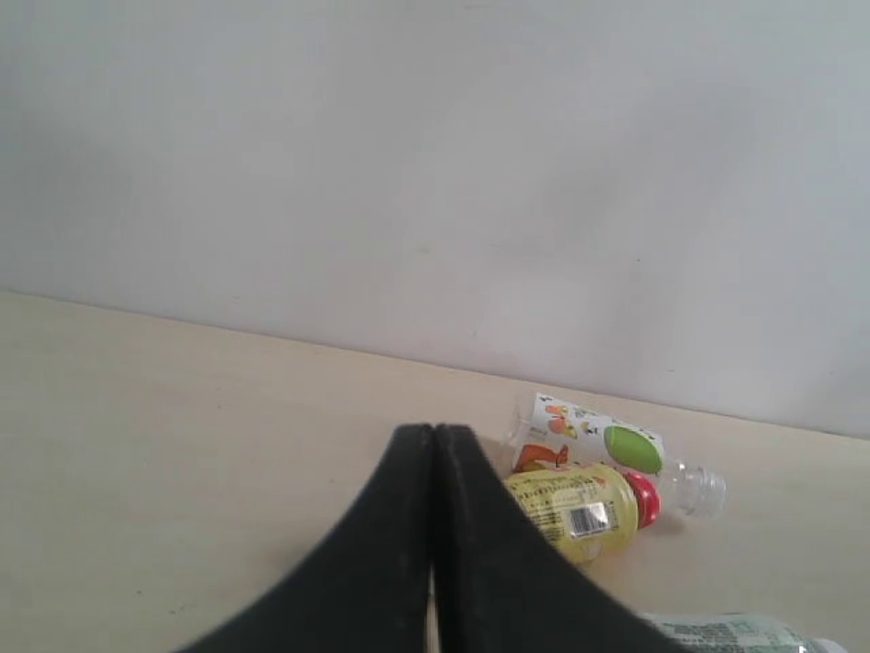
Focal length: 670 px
the yellow bottle at column 578, row 502 sideways distance from gripper	Right: 9.6 cm
estimated depth of the yellow bottle at column 578, row 502	45.0 cm
the yellow bottle at column 578, row 502 vertical misalignment, end effector frame	Down: 21.6 cm
